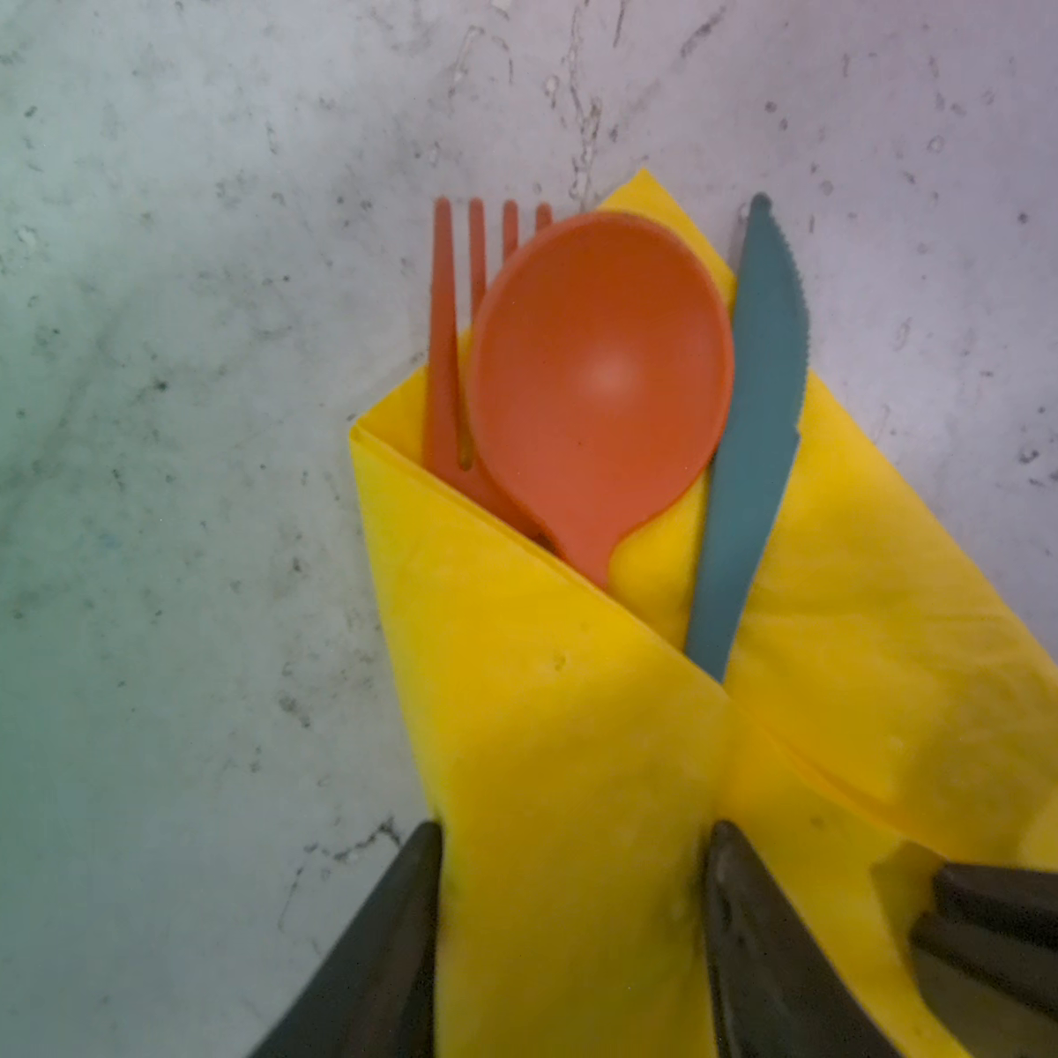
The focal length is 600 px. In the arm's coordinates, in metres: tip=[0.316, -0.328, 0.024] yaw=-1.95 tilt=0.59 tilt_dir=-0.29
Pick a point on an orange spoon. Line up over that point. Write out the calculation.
Orange spoon: at (599, 384)
Going straight down, the gripper lands at: (574, 865)
Gap right in the image: about 0.005 m
Gap up in the image: about 0.071 m
Image right, in the arm's axes = (cos(yaw), sin(yaw)) = (cos(-1.95), sin(-1.95)) = (-0.370, -0.929)
Image up, in the arm's axes = (-sin(yaw), cos(yaw)) = (0.929, -0.370)
Move = gap right * image right + gap up * image up = 0.005 * (-0.370, -0.929) + 0.071 * (0.929, -0.370) = (0.064, -0.031) m
New position = tip + move = (0.316, -0.328) + (0.064, -0.031) = (0.380, -0.359) m
Distance to move = sqrt(0.064^2 + (-0.031)^2) = 0.071 m
Lined up to begin with (within 0.02 m)? 0.071 >= 0.02, so no
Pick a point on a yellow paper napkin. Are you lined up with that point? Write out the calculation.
Yellow paper napkin: at (573, 733)
Going straight down, the gripper lands at: (574, 865)
Gap right in the image: about 0.001 m
Gap up in the image: about 0.022 m
Image right, in the arm's axes = (cos(yaw), sin(yaw)) = (cos(-1.95), sin(-1.95)) = (-0.370, -0.929)
Image up, in the arm's axes = (-sin(yaw), cos(yaw)) = (0.929, -0.370)
Move = gap right * image right + gap up * image up = 0.001 * (-0.370, -0.929) + 0.022 * (0.929, -0.370) = (0.020, -0.009) m
New position = tip + move = (0.316, -0.328) + (0.020, -0.009) = (0.336, -0.337) m
Distance to move = sqrt(0.020^2 + (-0.009)^2) = 0.022 m
Lined up (within 0.02 m)? 0.022 >= 0.02, so no
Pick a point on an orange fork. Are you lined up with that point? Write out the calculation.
Orange fork: at (450, 302)
Going straight down, the gripper lands at: (574, 865)
Gap right in the image: about -0.021 m
Gap up in the image: about 0.088 m
Image right, in the arm's axes = (cos(yaw), sin(yaw)) = (cos(-1.95), sin(-1.95)) = (-0.370, -0.929)
Image up, in the arm's axes = (-sin(yaw), cos(yaw)) = (0.929, -0.370)
Move = gap right * image right + gap up * image up = -0.021 * (-0.370, -0.929) + 0.088 * (0.929, -0.370) = (0.090, -0.013) m
New position = tip + move = (0.316, -0.328) + (0.090, -0.013) = (0.406, -0.341) m
Distance to move = sqrt(0.090^2 + (-0.013)^2) = 0.091 m
Lined up (within 0.02 m)? 0.091 >= 0.02, so no
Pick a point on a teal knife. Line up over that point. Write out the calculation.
Teal knife: at (756, 413)
Going straight down, the gripper lands at: (574, 865)
Gap right in the image: about 0.030 m
Gap up in the image: about 0.068 m
Image right, in the arm's axes = (cos(yaw), sin(yaw)) = (cos(-1.95), sin(-1.95)) = (-0.370, -0.929)
Image up, in the arm's axes = (-sin(yaw), cos(yaw)) = (0.929, -0.370)
Move = gap right * image right + gap up * image up = 0.030 * (-0.370, -0.929) + 0.068 * (0.929, -0.370) = (0.052, -0.053) m
New position = tip + move = (0.316, -0.328) + (0.052, -0.053) = (0.368, -0.381) m
Distance to move = sqrt(0.052^2 + (-0.053)^2) = 0.074 m
Lined up to begin with (within 0.02 m)? 0.074 >= 0.02, so no
